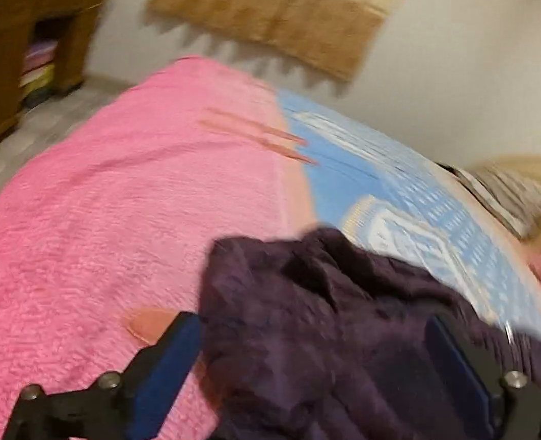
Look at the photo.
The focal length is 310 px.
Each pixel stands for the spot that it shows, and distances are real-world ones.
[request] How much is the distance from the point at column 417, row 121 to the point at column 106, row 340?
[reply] 243.8 cm
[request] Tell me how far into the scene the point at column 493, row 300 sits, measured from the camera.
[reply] 55.5 cm
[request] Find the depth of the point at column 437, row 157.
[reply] 228.9 cm
